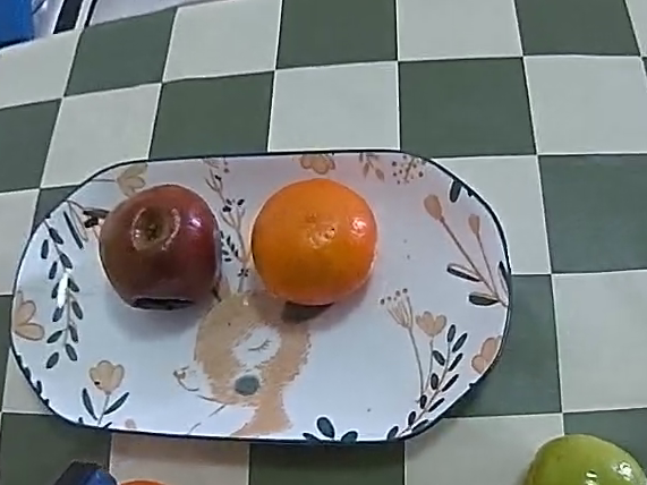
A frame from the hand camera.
Query: teleop here, will the large round orange at x=312, y=231 fit between the pads at 3 cm open?
Result: no
Query: From the camera, how far is the large round orange at x=312, y=231? Measure in cm.
Result: 32.9 cm
Query: Checking: how far is the dark red apple at x=160, y=237 from my camera right now? Measure in cm.
Result: 33.0 cm
Query: How far do you reckon the large round orange at x=312, y=231 is from the dark red apple at x=160, y=237? Measure in cm.
Result: 7.5 cm
